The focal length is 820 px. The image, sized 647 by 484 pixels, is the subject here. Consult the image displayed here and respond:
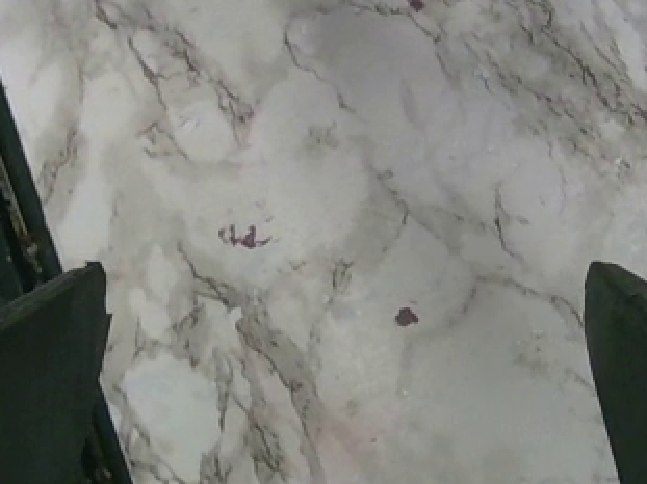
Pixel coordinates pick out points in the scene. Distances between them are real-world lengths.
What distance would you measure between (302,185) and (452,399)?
0.365ft

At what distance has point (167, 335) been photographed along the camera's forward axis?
0.371m

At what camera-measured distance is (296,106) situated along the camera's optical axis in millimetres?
366

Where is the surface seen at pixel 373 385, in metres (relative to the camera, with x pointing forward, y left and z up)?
(0.330, -0.020, -0.057)

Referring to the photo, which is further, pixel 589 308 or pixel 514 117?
pixel 514 117

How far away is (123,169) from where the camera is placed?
1.299ft

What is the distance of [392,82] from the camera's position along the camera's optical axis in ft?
1.148

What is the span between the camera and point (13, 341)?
11.6 centimetres

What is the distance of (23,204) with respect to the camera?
41.6 centimetres

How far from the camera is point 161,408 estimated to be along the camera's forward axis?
0.366 m

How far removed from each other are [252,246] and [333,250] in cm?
3.9

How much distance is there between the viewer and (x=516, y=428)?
306mm

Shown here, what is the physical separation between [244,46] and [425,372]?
6.82 inches

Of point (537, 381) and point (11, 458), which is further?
point (537, 381)

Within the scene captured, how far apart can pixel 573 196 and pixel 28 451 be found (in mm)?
242

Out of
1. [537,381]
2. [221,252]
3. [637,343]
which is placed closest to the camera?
[637,343]

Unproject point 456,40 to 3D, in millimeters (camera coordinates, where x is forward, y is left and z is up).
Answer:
(342, -57, 87)

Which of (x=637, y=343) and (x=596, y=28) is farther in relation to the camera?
(x=596, y=28)

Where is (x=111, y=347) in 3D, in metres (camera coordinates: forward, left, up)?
(0.381, 0.096, -0.047)

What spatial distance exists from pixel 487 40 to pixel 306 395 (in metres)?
0.166

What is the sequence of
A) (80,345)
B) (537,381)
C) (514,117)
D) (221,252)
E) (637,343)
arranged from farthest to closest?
(221,252), (514,117), (537,381), (80,345), (637,343)

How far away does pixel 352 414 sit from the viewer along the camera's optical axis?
0.332 metres

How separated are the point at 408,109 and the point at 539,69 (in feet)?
0.188
